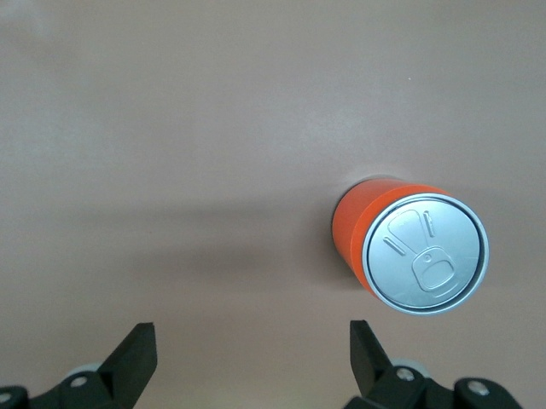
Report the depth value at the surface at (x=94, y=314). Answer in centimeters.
~67 centimeters

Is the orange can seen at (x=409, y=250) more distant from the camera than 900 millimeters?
No

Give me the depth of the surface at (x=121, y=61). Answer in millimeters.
~600 millimeters

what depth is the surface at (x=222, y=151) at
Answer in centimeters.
~62 centimeters

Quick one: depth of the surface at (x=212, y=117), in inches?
~24 inches

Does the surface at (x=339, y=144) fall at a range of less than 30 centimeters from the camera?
No

